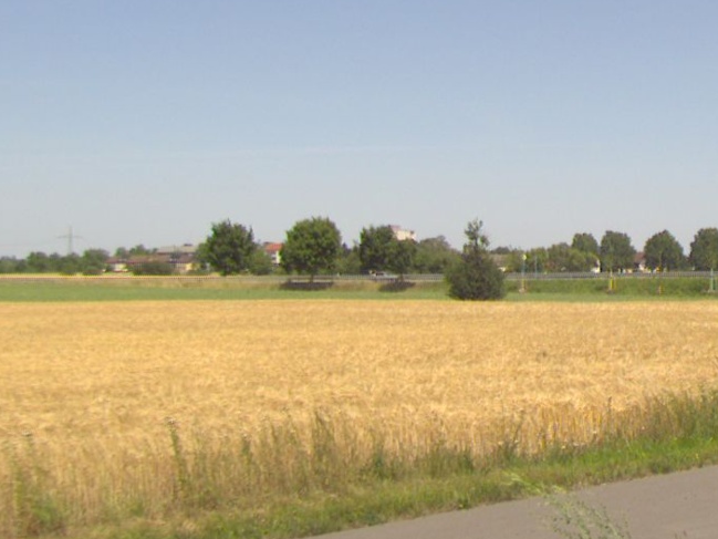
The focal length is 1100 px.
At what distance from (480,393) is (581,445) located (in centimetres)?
223

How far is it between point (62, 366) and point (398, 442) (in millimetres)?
13163

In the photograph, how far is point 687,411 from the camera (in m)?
12.9

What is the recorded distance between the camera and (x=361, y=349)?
87.5ft

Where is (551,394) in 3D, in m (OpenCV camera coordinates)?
(2.29, 1.44, 12.87)

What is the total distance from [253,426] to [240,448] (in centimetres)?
65

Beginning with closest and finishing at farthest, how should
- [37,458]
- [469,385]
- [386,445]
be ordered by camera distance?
[37,458]
[386,445]
[469,385]

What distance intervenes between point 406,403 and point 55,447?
4.58 metres

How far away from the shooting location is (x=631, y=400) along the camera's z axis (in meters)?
12.9

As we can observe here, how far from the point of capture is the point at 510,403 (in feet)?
40.7

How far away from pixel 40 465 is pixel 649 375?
9064 millimetres

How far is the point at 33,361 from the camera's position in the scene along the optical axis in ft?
80.9

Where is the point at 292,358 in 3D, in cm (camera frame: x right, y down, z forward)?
(-126, 177, 2327)

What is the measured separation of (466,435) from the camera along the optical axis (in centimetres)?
1170

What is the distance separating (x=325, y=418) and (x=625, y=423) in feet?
13.2

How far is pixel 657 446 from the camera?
11.8 metres

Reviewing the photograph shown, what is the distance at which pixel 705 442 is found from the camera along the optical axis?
11916 millimetres

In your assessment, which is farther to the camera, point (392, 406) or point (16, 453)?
point (392, 406)

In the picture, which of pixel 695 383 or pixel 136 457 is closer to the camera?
pixel 136 457

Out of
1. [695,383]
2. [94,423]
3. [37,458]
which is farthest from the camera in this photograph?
[695,383]

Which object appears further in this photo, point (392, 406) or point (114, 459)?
point (392, 406)

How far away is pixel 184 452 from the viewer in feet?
34.4

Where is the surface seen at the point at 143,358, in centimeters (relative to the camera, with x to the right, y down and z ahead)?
(-454, 187, 2520)
